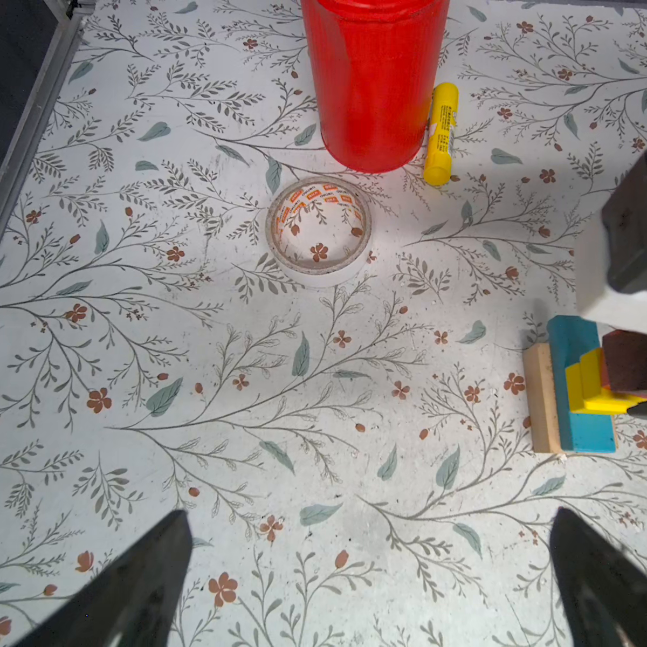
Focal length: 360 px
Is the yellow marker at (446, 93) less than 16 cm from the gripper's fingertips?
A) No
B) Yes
A)
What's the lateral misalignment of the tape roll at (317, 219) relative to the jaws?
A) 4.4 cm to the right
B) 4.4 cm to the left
B)
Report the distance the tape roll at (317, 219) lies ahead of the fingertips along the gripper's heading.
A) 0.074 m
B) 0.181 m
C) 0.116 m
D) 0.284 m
D)
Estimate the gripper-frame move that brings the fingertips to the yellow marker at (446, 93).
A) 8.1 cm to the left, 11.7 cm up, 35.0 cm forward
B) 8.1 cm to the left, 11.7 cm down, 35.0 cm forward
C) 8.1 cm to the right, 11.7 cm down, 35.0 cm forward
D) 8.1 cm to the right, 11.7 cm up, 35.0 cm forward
D)
